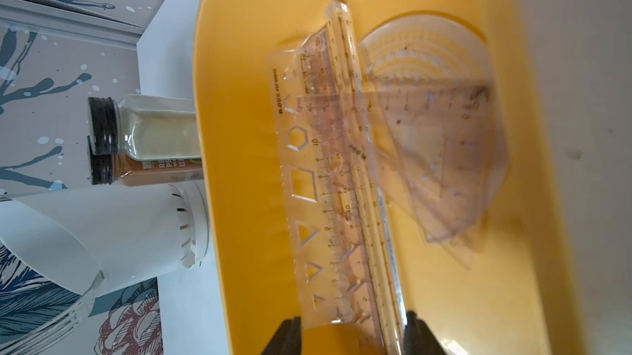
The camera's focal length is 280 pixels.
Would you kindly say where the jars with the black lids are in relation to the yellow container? The jars are next to the yellow container, outside it.
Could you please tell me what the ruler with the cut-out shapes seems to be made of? It seems to be made of clear plastic.
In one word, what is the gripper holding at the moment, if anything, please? Nothing
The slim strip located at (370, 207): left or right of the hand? right
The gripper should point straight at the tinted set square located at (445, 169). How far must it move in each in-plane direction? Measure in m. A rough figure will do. 0.04 metres to the right; 0.03 metres up
